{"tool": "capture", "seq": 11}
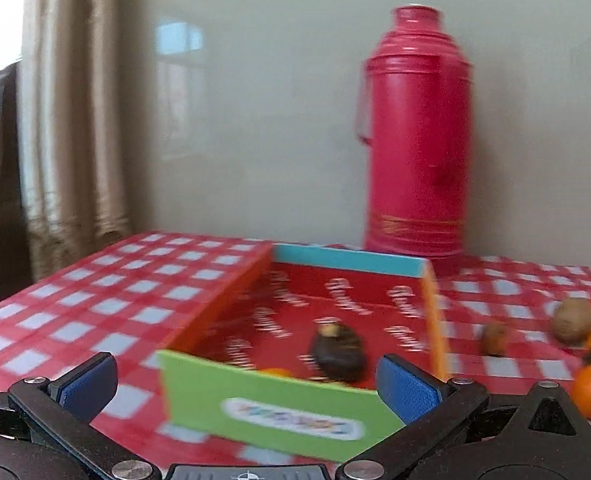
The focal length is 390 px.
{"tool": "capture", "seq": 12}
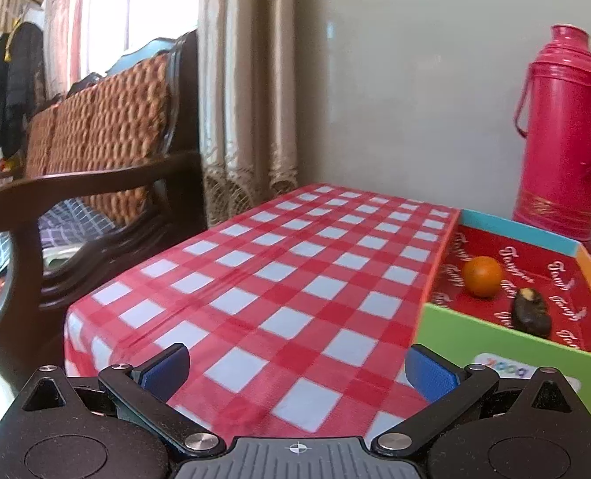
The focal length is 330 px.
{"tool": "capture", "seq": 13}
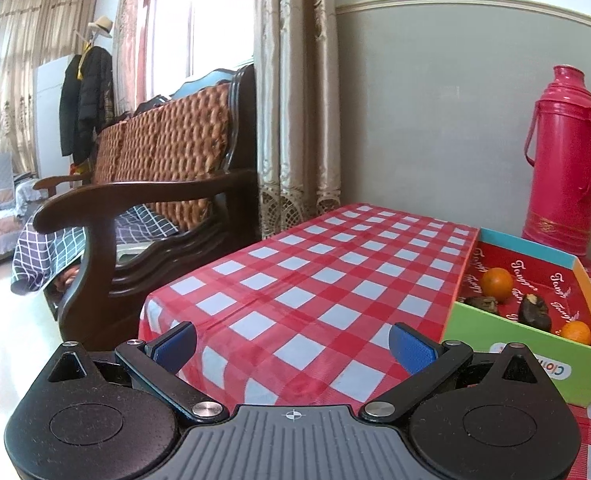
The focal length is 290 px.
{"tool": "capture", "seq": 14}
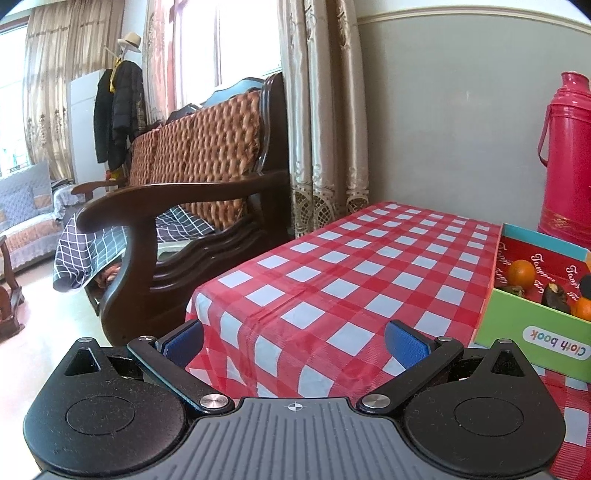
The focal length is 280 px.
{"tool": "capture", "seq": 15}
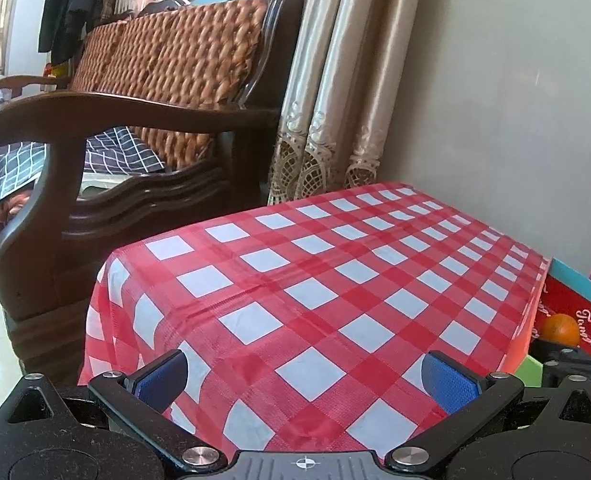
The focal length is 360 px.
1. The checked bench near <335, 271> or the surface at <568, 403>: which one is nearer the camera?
surface at <568, 403>
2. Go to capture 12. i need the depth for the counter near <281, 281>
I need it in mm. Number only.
316
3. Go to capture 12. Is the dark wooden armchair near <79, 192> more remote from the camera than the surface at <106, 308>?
Yep.
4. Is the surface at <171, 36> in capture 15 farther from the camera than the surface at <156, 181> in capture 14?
Nope.
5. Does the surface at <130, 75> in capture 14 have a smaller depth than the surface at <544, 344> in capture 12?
Nope.
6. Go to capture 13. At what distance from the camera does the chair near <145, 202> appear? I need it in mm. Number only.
558
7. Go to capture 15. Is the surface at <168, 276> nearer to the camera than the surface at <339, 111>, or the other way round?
surface at <168, 276>
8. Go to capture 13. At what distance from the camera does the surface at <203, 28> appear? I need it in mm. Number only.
1084
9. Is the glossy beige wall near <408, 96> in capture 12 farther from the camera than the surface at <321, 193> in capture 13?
Nope.
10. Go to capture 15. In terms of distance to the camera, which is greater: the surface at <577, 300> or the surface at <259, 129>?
surface at <259, 129>
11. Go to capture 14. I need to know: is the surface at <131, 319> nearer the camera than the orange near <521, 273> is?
Nope.
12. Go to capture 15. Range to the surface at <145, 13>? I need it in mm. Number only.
1156
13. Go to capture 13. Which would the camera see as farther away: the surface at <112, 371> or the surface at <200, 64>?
surface at <200, 64>
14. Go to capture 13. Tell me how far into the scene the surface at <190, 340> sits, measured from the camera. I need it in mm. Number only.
121
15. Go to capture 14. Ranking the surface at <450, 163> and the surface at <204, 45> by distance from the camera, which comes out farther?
surface at <204, 45>
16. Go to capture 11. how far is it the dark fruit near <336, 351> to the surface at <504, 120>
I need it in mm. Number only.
497
